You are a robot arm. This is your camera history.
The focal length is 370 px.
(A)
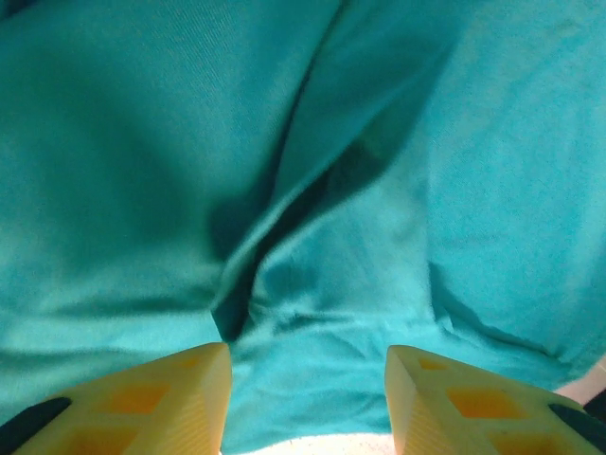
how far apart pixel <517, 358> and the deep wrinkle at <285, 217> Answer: The deep wrinkle at <285, 217> lies at a distance from pixel <517, 358> of about 9.8 inches.
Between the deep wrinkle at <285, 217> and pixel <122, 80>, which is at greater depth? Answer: As for the deep wrinkle at <285, 217> and pixel <122, 80>, the farther away is the deep wrinkle at <285, 217>.
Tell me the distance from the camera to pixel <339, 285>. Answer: From where the picture was taken, pixel <339, 285> is about 4.8 inches away.
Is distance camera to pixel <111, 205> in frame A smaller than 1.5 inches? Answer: no
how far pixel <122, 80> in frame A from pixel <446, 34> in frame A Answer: The vector from pixel <122, 80> in frame A to pixel <446, 34> in frame A has a length of 3.3 inches.
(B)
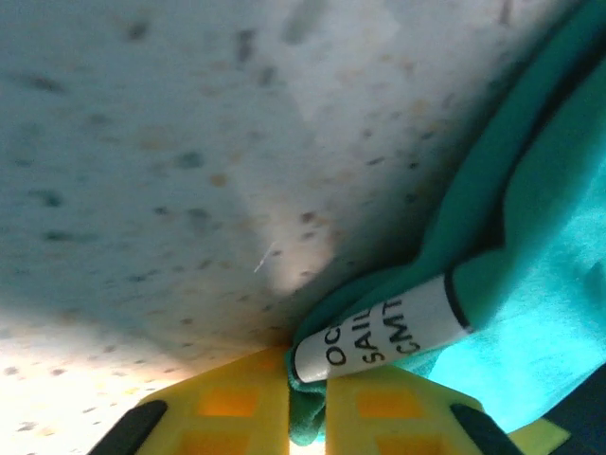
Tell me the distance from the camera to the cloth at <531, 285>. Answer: From the viewpoint of this photo, the cloth at <531, 285> is 3.4 inches away.
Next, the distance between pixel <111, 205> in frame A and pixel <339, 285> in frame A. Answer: Pixel <339, 285> in frame A lies at a distance from pixel <111, 205> in frame A of about 2.8 inches.
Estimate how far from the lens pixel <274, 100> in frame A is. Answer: The range from the camera to pixel <274, 100> in frame A is 3.6 inches.
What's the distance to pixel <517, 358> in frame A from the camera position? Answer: The distance between the lens and pixel <517, 358> in frame A is 10.6 inches.
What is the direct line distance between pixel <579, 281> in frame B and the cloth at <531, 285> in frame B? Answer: Measured in 3D, the distance from pixel <579, 281> in frame B to the cloth at <531, 285> in frame B is 0.6 inches.
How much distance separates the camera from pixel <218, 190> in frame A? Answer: The distance between the lens and pixel <218, 190> in frame A is 3.9 inches.
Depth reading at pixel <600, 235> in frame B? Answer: The camera sees pixel <600, 235> in frame B at a depth of 3.1 inches.
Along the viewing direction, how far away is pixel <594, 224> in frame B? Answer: The range from the camera to pixel <594, 224> in frame B is 3.0 inches.
